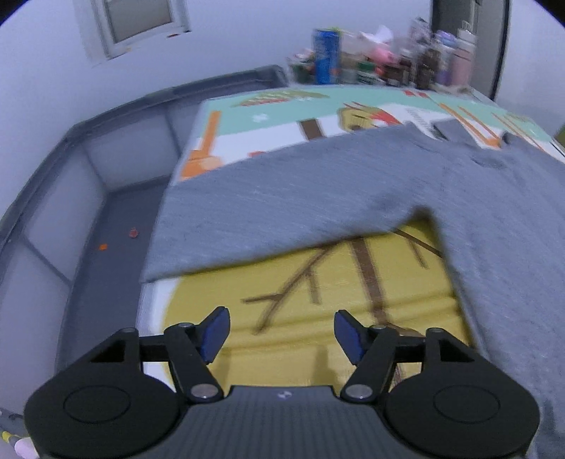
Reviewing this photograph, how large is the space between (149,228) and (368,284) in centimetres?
134.6

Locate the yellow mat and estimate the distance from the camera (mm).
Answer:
(318, 304), 219 mm

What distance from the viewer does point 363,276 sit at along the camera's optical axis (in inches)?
9.06

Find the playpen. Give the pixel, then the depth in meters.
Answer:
[117, 170], 1.422 meters

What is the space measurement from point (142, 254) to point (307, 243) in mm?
1200

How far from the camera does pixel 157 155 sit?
1418mm

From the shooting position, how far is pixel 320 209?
272mm

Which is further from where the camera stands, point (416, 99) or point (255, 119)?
point (416, 99)

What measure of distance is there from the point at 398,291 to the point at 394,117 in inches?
16.31

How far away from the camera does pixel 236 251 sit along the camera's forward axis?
9.82 inches

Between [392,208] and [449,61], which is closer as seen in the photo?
[392,208]

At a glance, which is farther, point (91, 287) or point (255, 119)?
point (91, 287)

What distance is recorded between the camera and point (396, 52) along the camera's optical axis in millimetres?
586

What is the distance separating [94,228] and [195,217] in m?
1.49

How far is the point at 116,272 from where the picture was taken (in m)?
1.14

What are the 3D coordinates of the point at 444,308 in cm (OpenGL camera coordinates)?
(14.3, -5.6, -20.1)

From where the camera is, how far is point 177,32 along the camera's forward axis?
914 mm

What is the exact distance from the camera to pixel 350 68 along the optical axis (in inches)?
22.83

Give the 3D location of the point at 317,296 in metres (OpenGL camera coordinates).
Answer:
(0.028, -0.044, -0.223)
